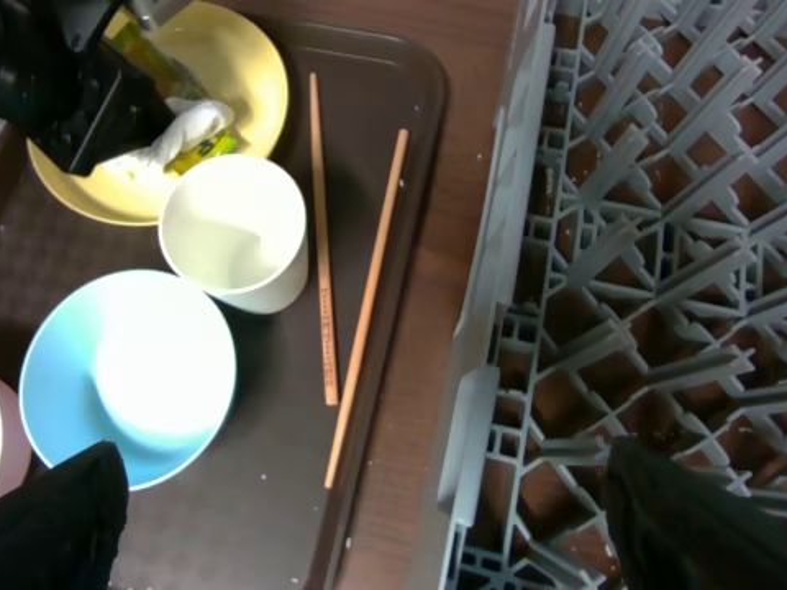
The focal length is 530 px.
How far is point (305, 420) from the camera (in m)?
0.321
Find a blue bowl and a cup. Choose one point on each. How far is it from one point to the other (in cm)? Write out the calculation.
Blue bowl: pixel (138, 305), depth ≈ 32.3 cm
Cup: pixel (233, 220), depth ≈ 32.9 cm
Gap in the image plane ≈ 7.7 cm
Depth gap = 32.9 - 32.3 = 0.6 cm
Straight-line distance = sqrt(gap in the image plane^2 + depth gap^2) = sqrt(7.7^2 + 0.6^2) = 7.7 cm
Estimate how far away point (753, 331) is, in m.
0.312
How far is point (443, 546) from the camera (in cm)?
21.2
